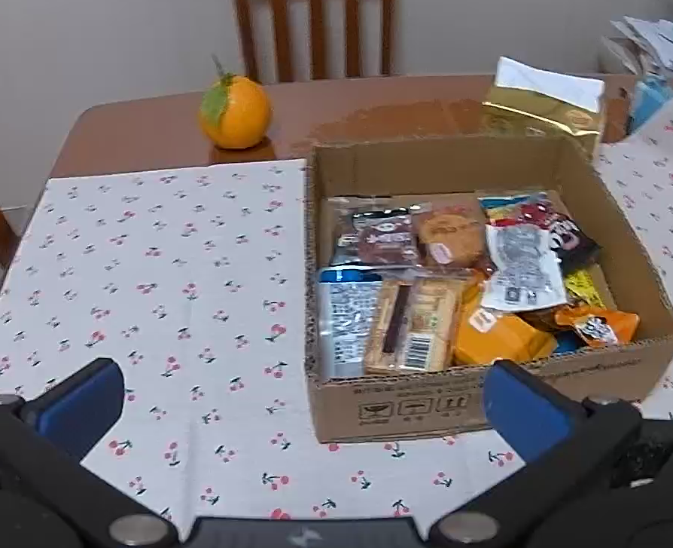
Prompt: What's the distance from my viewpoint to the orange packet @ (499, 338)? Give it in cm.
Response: It's about 37.1 centimetres away.

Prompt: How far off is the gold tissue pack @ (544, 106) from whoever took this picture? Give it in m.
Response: I'd say 0.551 metres.

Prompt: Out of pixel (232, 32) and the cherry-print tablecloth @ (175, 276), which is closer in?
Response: the cherry-print tablecloth @ (175, 276)

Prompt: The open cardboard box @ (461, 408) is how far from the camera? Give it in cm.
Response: The depth is 34.3 centimetres.

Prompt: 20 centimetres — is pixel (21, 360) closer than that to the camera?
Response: No

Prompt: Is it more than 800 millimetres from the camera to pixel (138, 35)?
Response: Yes

